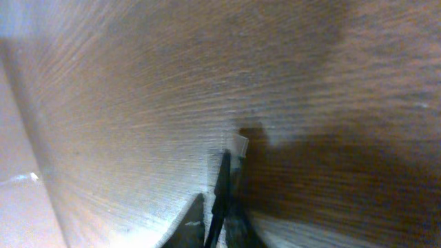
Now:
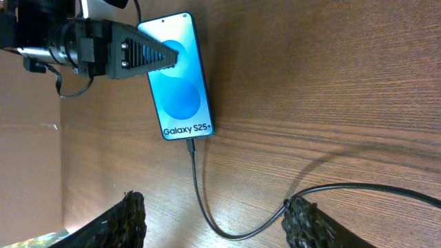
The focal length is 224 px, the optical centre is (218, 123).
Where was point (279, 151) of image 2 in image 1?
out of view
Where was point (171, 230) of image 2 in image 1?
out of view
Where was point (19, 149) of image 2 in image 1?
out of view
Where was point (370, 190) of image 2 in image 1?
out of view
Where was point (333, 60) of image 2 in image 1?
out of view
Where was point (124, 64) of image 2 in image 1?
out of view
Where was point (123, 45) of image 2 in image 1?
out of view
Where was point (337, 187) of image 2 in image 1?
out of view
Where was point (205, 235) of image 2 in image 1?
out of view
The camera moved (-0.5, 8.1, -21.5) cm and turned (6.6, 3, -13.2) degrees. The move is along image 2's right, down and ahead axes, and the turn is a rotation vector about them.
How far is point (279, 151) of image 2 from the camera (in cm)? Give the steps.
Match in image 1: out of view, so can't triangulate
Depth ≈ 24.8 cm
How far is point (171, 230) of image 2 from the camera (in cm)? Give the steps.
Match in image 1: out of view, so can't triangulate
Depth ≈ 38.2 cm
